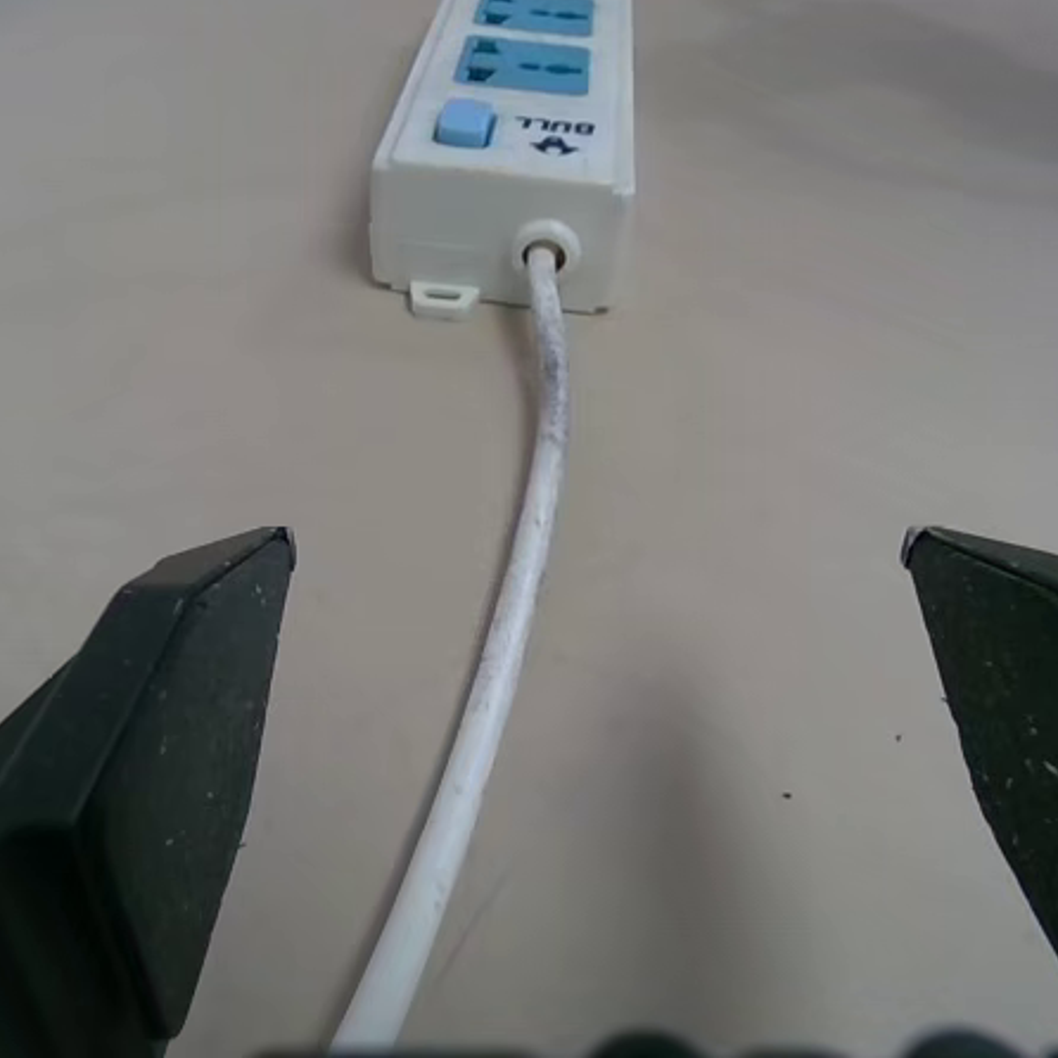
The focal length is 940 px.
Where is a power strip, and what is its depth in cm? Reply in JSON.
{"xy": [504, 155], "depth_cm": 19.6}
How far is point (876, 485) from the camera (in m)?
0.180
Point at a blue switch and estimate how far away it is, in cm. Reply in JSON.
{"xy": [463, 126], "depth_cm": 19.7}
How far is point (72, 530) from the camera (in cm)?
15.9
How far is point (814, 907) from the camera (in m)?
0.122
